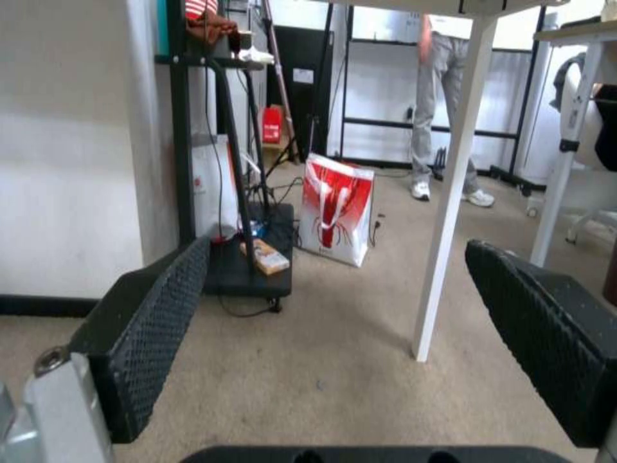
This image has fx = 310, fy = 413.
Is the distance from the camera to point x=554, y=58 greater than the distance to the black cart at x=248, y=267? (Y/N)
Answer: Y
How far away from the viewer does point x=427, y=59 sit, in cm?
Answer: 201.6cm
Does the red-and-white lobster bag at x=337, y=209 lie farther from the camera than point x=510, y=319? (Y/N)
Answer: Y
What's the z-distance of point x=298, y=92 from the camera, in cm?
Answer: 267.7cm
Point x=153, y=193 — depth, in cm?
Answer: 92.5cm
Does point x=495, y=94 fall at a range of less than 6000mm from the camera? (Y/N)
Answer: Y
